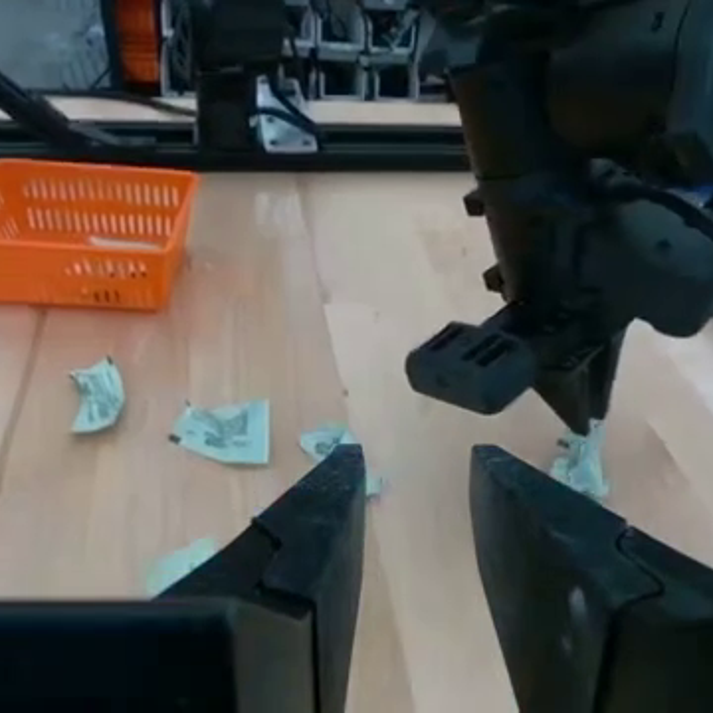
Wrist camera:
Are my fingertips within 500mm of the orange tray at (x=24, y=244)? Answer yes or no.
Yes.
